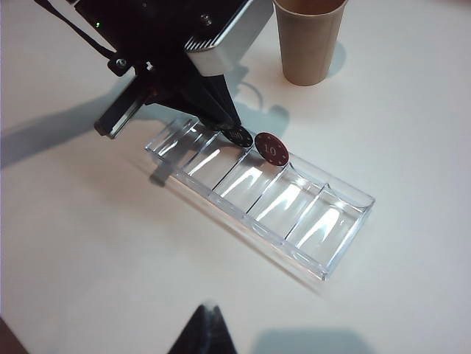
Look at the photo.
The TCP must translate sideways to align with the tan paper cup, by 2.6 inches right.
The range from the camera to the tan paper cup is 12.0 inches.
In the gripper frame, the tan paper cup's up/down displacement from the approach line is 1.6 inches up.
